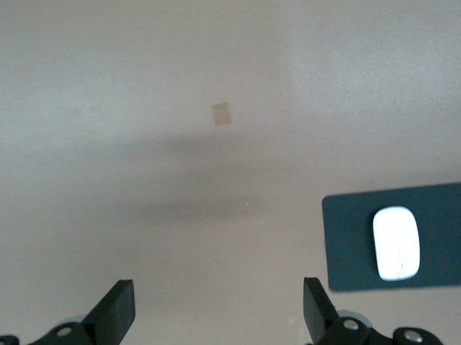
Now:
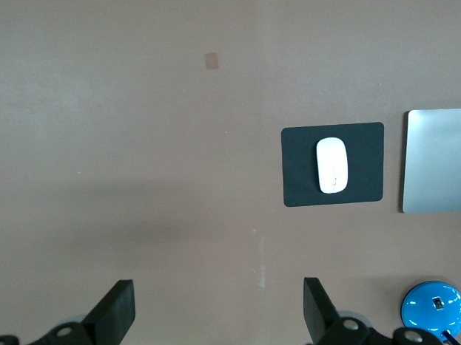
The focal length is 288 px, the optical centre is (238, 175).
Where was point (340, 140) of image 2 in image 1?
[408, 210]
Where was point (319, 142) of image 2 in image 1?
[376, 213]
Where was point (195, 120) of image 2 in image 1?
[206, 191]
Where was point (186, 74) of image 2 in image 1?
[190, 133]
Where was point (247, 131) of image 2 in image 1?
[275, 202]
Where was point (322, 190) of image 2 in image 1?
[383, 277]
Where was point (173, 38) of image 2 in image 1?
[169, 87]
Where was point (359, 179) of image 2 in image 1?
[437, 258]
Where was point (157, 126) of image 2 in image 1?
[159, 200]
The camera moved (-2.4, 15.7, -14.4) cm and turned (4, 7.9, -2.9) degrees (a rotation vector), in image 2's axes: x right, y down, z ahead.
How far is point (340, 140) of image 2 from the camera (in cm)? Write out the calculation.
In image 1: (408, 210)
Lens distortion: small
Corrected for the turn = (408, 210) rotated by (-4, -7.9, 2.9) degrees = (357, 235)
Shift in y = 235 - 140 = 95 px
Pixels from centre = 235 - 175 = 60 px
Depth = (focal length · move down - pixels from centre · move ahead) / shift = (288 · 15.7 - 60 · (-14.4)) / 95 = (4521.6 - (-864)) / 95 = 5385.6 / 95 = 56.7 cm
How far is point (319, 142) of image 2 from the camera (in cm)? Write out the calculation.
In image 1: (376, 213)
Lens distortion: small
Corrected for the turn = (376, 213) rotated by (-4, -7.9, 2.9) degrees = (329, 237)
Shift in y = 237 - 142 = 95 px
Pixels from centre = 237 - 175 = 62 px
Depth = (focal length · move down - pixels from centre · move ahead) / shift = (288 · 15.7 - 62 · (-14.4)) / 95 = (4521.6 - (-892.8)) / 95 = 5414.4 / 95 = 57.0 cm
